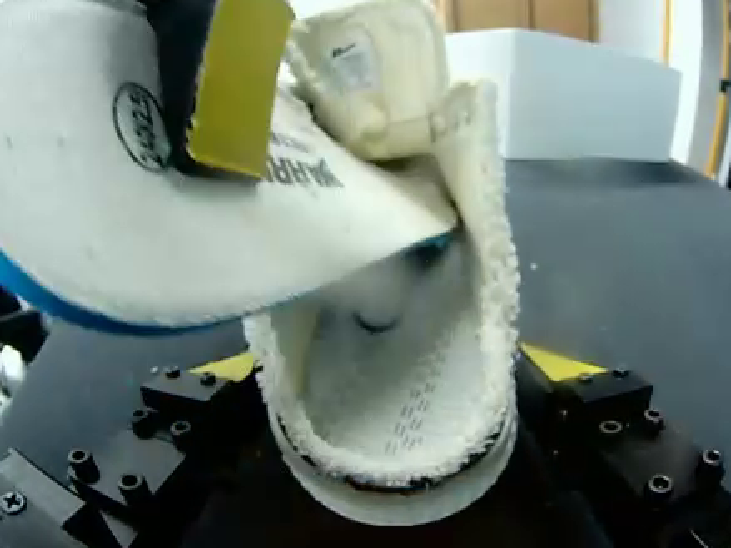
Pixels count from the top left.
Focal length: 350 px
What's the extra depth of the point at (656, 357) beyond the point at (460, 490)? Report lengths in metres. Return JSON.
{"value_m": 0.041}
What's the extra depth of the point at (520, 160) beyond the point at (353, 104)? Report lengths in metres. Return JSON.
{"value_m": 0.165}
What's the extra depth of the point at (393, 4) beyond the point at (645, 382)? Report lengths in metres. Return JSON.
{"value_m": 0.075}
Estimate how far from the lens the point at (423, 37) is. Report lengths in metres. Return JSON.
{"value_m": 0.147}
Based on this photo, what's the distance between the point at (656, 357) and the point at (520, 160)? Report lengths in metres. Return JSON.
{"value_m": 0.279}
